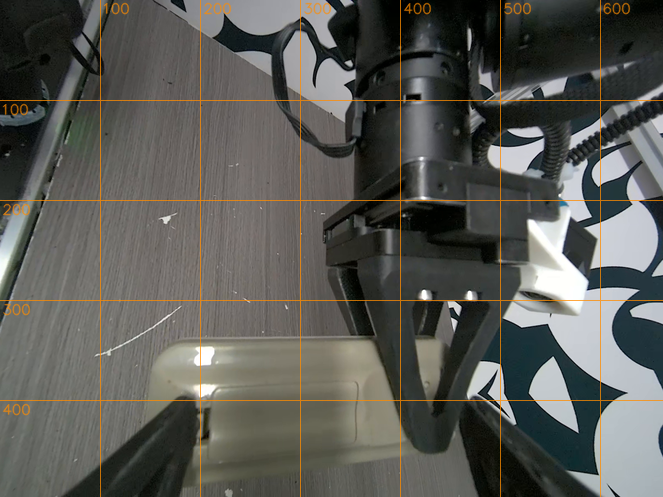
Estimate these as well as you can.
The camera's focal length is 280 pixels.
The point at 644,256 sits 0.468 meters from the camera.
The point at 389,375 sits 0.114 meters from the camera.
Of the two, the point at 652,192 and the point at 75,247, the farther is the point at 652,192.
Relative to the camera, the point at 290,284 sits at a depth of 0.403 meters.
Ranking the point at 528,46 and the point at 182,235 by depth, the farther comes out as the point at 182,235.
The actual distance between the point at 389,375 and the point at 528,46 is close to 0.151 meters.
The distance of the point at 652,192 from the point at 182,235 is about 0.740 meters.
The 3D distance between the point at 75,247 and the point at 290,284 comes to 0.236 meters.
